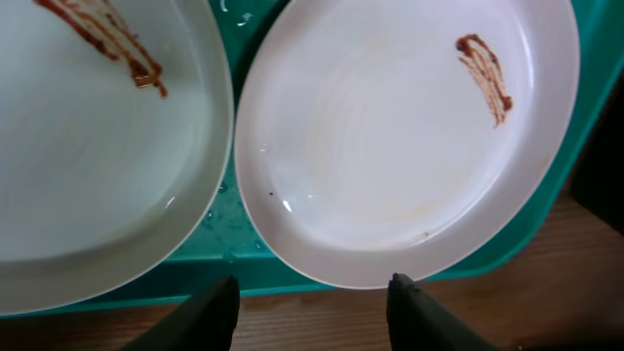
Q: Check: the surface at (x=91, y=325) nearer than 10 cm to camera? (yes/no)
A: no
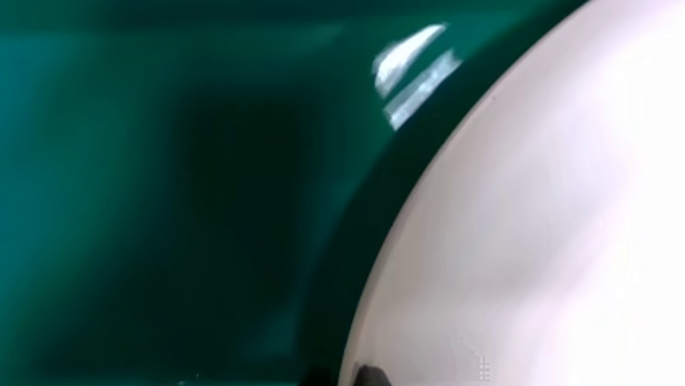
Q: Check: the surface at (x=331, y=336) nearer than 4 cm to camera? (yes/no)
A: no
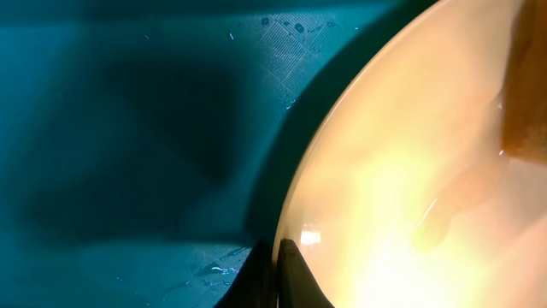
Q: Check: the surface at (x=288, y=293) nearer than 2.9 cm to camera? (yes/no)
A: no
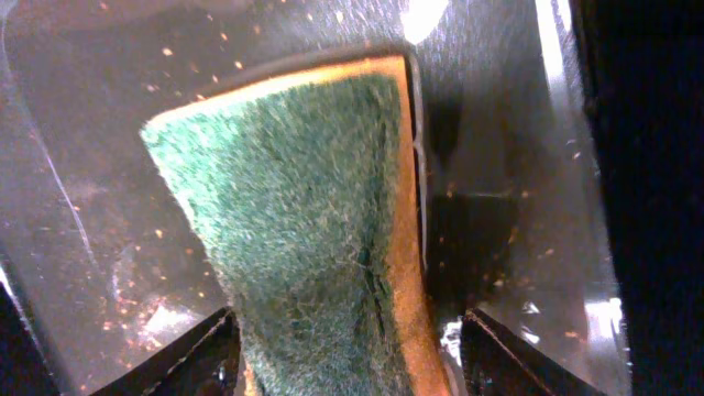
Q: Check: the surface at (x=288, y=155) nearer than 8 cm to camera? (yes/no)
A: yes
